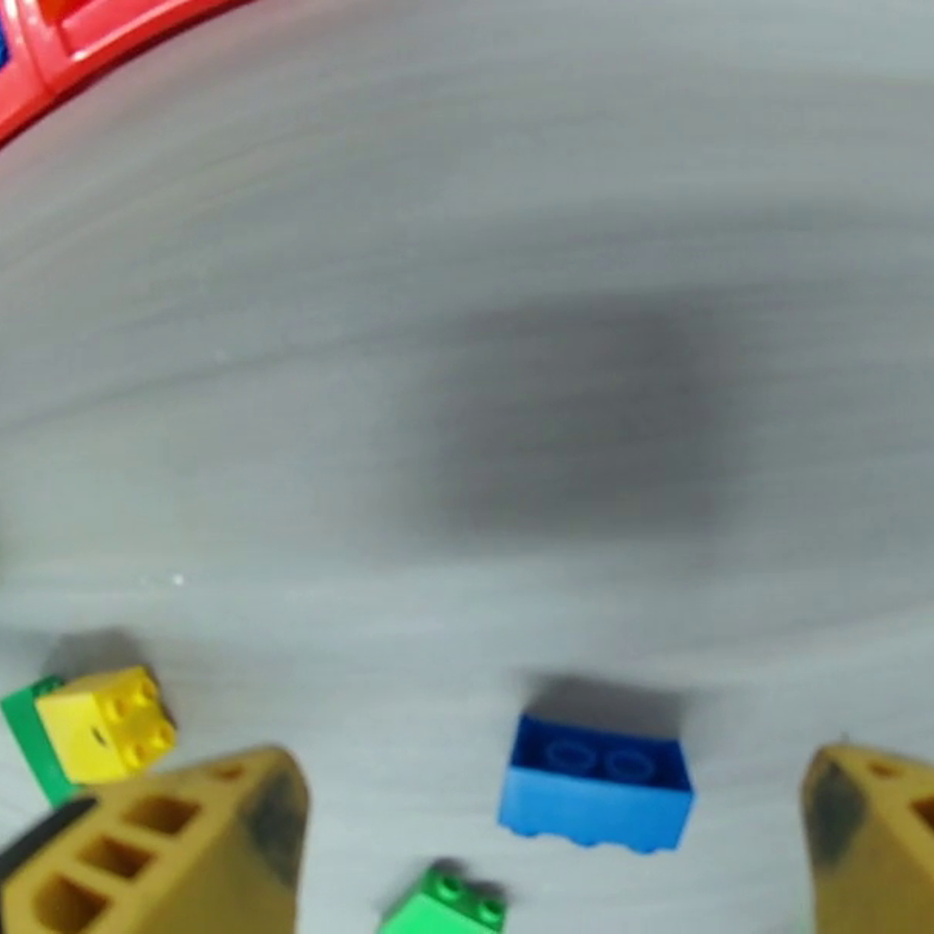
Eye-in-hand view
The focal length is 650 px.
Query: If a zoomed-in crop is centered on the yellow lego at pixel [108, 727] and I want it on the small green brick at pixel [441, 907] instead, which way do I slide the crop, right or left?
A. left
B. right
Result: B.
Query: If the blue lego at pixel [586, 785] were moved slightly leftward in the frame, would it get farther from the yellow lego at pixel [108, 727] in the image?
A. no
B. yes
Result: A.
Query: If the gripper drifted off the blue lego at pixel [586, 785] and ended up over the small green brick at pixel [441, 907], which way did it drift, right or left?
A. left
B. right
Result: A.
